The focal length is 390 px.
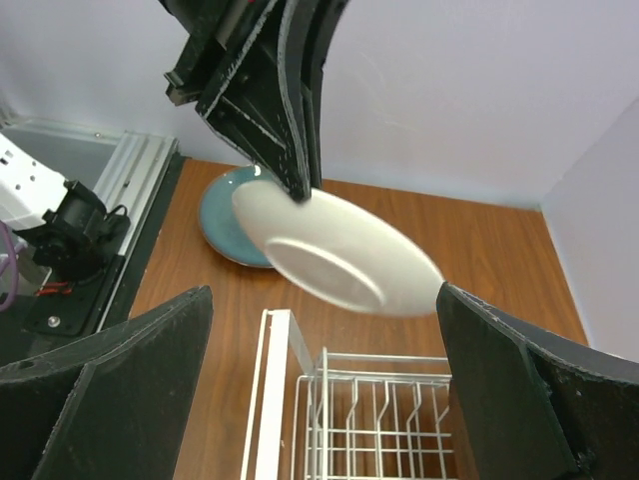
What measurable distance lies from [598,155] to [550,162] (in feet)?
0.251

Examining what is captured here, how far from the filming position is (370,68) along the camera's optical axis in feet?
1.971

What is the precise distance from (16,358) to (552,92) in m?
0.839

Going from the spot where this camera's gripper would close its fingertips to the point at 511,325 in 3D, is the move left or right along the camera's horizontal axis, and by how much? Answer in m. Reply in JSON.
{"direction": "right", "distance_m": 0.048}

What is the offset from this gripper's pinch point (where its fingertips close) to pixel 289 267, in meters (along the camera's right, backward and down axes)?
(-0.030, -0.176, 0.000)

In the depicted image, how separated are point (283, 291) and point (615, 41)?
0.594m

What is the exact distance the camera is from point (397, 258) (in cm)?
25.5

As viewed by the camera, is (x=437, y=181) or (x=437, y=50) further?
(x=437, y=181)

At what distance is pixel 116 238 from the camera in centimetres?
58.8

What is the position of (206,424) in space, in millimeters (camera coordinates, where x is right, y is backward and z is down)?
(-147, -472, 216)

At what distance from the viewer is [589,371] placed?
6.7 centimetres

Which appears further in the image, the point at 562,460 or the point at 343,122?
the point at 343,122

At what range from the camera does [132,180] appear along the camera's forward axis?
663mm

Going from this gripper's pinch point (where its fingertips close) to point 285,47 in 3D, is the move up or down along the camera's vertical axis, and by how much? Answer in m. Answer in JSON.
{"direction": "up", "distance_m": 0.116}

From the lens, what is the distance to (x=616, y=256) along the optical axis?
1.981 feet

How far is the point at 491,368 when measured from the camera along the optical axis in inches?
3.99

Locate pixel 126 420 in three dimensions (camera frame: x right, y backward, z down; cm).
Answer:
(-4.5, -8.7, 3.9)

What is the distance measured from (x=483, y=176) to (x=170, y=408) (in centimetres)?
76.2

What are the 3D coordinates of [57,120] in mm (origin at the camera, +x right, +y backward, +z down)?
(-490, -704, -228)

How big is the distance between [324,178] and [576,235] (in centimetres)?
46.5

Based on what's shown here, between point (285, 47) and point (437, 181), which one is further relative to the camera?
point (437, 181)

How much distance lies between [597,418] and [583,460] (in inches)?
0.46

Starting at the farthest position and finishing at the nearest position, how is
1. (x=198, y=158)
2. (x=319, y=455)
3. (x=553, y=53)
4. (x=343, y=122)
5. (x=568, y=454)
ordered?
(x=198, y=158) → (x=343, y=122) → (x=553, y=53) → (x=319, y=455) → (x=568, y=454)

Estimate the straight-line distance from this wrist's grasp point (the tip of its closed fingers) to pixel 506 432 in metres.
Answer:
0.077

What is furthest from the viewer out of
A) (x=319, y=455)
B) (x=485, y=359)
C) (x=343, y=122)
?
(x=343, y=122)

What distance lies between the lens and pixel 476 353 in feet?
0.365

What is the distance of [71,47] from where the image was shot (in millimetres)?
599
